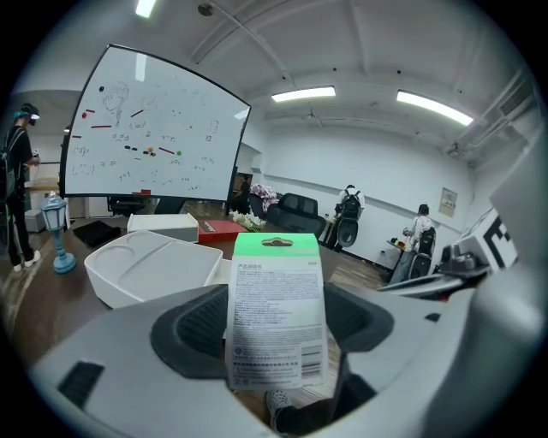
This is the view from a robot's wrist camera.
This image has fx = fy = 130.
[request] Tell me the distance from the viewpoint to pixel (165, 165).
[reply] 25.3 inches
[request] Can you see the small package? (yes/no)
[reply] Yes
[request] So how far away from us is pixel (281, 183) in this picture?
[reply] 142.5 inches
